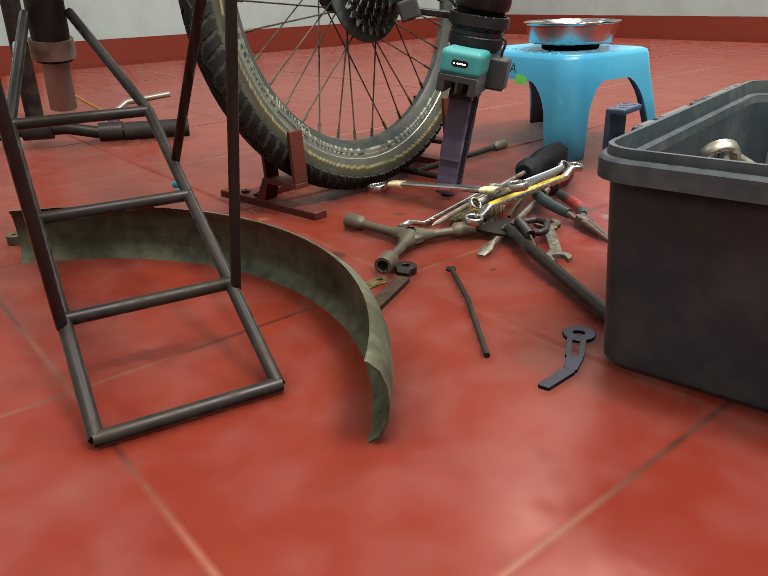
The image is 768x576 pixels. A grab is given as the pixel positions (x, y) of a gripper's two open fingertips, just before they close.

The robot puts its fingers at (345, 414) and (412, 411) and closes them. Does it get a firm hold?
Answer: No

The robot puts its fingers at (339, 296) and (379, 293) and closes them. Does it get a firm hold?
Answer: No

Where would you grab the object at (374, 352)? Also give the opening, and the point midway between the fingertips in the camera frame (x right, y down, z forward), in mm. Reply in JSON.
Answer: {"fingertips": [[350, 343], [396, 339]], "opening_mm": 32, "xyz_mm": [-7, 37, 473]}

